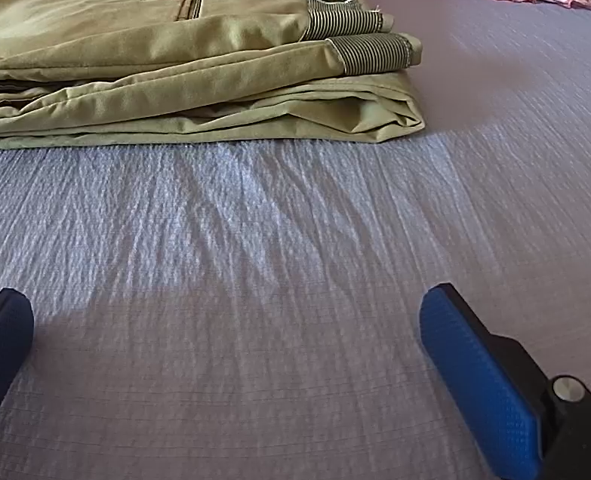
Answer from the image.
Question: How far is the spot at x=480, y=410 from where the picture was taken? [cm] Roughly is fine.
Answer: 9

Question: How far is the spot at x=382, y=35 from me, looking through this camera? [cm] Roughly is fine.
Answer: 17

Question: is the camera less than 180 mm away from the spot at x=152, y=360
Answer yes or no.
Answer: yes

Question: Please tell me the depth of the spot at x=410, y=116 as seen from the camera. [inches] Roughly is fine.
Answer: 7

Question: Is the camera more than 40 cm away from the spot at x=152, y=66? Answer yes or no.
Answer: no

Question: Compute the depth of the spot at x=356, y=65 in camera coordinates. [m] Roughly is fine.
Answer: 0.17

